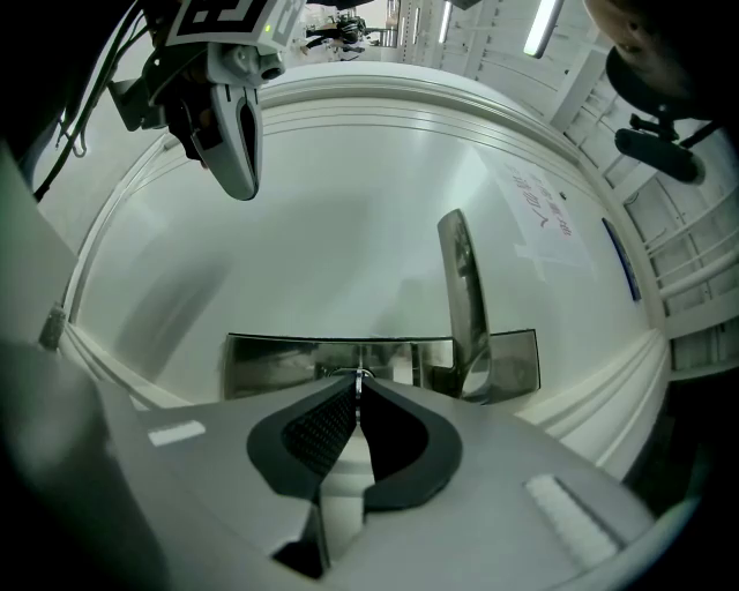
Report the point-to-point distance between the lever handle @ column 462, row 287 and pixel column 442, row 178. (in inches)
8.9 inches

Tell me if the lever handle @ column 462, row 287 is beyond 2 inches from the camera.
Yes

Is pixel column 334, row 333 at less than 4 inches from the camera?
No

Work out how far pixel column 435, row 204 is from pixel column 485, row 249. (in inches)
3.4 inches

Which is nearer to the camera, would you say: pixel column 445, row 140 or pixel column 435, row 204?
Pixel column 435, row 204

Which sits closer to the camera, pixel column 442, row 178 or pixel column 485, row 249, in this frame?
Pixel column 485, row 249

Pixel column 334, row 354 — depth in inches?
5.6 inches

What's the depth of pixel column 289, row 303 in this frame in inches?
6.3 inches

